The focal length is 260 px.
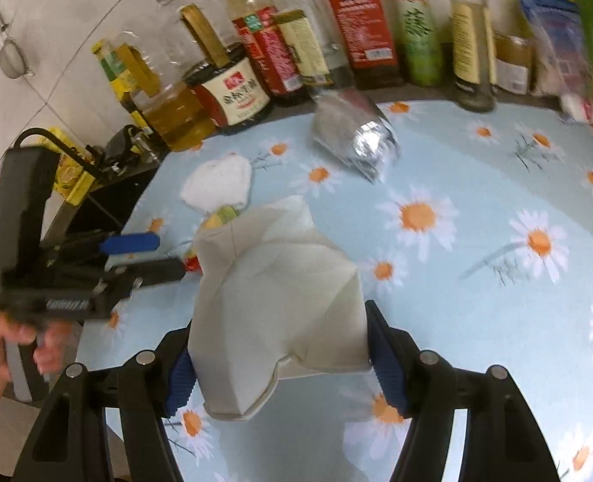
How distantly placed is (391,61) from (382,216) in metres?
0.216

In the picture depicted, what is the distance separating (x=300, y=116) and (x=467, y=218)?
24.3 cm

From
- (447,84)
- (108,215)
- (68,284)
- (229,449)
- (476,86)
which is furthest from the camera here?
(108,215)

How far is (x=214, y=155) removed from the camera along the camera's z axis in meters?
0.343

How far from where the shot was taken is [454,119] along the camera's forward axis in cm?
22.0

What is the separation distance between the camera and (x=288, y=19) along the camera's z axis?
0.682ft

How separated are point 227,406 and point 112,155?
671 millimetres

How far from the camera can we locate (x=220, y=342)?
7.7 centimetres

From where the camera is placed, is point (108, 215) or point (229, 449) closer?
point (229, 449)

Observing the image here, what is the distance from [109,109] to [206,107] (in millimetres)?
385

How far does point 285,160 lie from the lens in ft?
0.901

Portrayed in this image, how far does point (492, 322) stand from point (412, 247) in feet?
0.260

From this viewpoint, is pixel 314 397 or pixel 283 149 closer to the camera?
pixel 314 397

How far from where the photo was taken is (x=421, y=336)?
0.464 ft

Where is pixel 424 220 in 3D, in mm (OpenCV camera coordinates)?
(96, -15, 180)

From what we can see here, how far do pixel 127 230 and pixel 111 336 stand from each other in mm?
166

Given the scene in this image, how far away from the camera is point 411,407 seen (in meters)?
0.059

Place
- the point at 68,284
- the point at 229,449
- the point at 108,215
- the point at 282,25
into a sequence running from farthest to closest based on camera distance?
the point at 108,215, the point at 282,25, the point at 229,449, the point at 68,284

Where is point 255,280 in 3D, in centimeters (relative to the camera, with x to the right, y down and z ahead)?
(-1.3, 1.2, 8.0)

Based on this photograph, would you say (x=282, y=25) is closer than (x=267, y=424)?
No

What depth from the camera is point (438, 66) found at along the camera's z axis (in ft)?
0.771

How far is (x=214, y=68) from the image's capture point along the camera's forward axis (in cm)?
26.9

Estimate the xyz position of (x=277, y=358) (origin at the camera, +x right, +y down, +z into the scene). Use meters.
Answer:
(-0.006, 0.043, 0.088)
